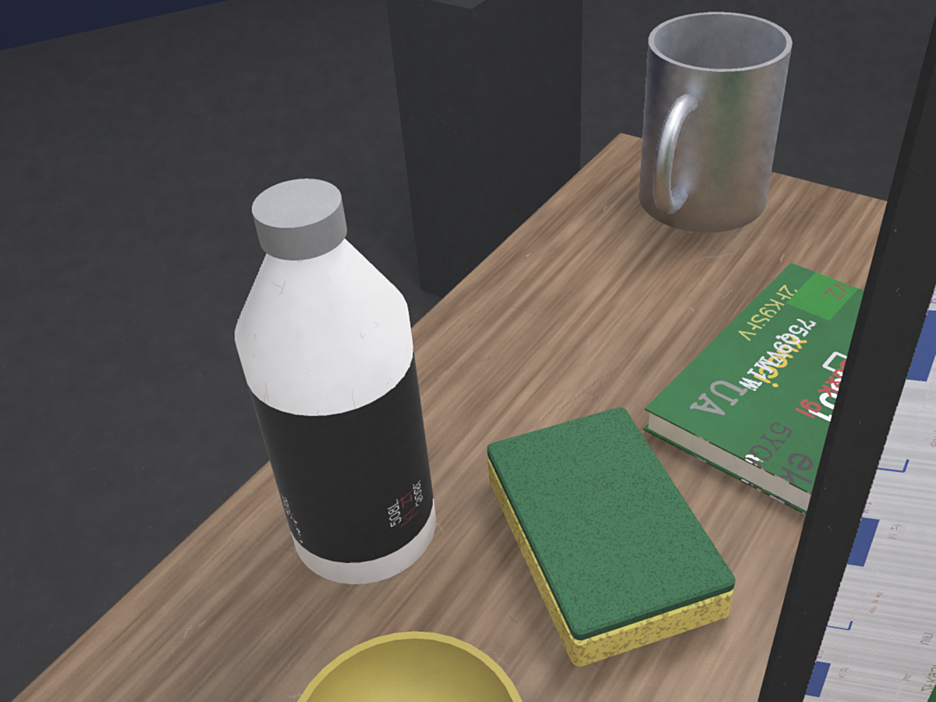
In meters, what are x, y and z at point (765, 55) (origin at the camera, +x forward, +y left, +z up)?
(0.574, -0.176, 0.174)

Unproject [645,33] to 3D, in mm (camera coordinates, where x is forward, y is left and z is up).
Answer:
(2731, -499, 894)

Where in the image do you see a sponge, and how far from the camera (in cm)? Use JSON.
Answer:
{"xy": [607, 536], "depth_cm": 39.3}

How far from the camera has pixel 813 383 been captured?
465 mm

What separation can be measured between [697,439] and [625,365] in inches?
2.74

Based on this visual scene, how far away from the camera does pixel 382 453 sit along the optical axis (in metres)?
0.37

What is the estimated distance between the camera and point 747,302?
21.14 inches

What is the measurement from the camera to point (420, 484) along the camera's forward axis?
0.40 metres

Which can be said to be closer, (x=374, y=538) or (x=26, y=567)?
(x=374, y=538)

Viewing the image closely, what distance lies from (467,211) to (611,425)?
129.1 centimetres

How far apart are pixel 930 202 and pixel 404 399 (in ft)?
0.78

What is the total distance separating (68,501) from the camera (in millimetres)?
1552

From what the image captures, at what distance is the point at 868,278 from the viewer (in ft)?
0.56

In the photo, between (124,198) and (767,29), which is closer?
(767,29)

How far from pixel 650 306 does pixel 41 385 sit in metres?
1.51

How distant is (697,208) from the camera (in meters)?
0.58

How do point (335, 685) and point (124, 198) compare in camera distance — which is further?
point (124, 198)

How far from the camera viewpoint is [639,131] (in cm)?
232.0
